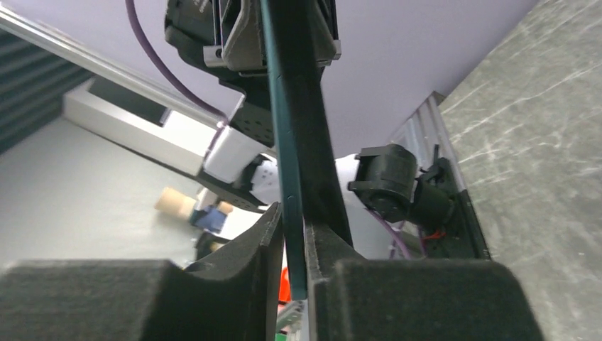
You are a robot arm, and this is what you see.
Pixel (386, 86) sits 25.3 in from the camera.
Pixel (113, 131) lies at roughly 122.3 in from the camera.
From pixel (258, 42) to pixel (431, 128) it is 20.2 in.
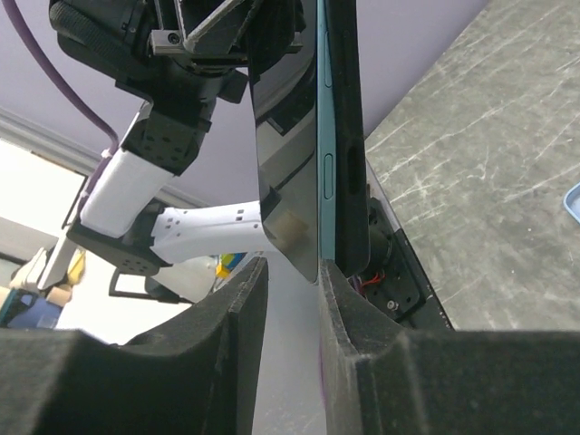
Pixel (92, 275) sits 110.2 in from the camera.
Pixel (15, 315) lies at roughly 96.8 in from the camera.
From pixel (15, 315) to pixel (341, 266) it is 114.7 in.
